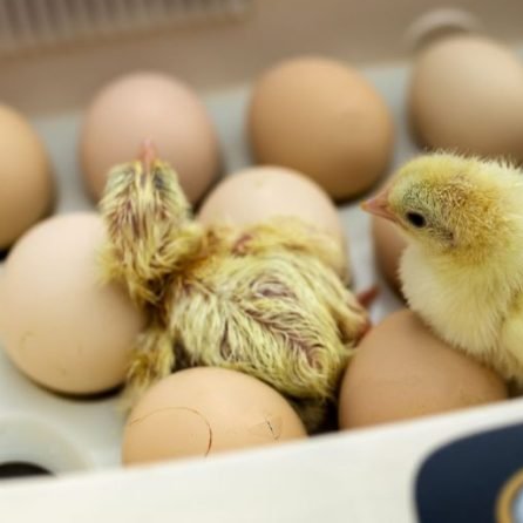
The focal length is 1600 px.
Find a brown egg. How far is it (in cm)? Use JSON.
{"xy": [206, 416], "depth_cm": 38.4}
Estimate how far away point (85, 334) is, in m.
0.422
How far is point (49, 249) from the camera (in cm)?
42.8
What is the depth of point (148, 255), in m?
0.424
